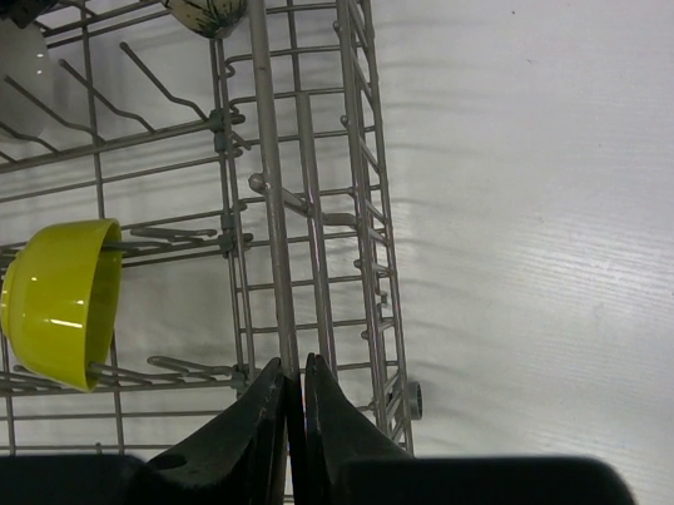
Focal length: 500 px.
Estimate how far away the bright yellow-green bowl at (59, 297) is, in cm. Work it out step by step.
Real size ≈ 9.3 cm
Opposite edges: (46, 376), (72, 223)
Size in the image = √((72 - 46)² + (376 - 223)²) = 155 px
Distance = focal length · real size / size in the image = 500 · 9.3 / 155 = 30.0 cm
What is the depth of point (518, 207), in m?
0.33
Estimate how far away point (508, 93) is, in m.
0.33
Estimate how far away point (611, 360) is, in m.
0.32
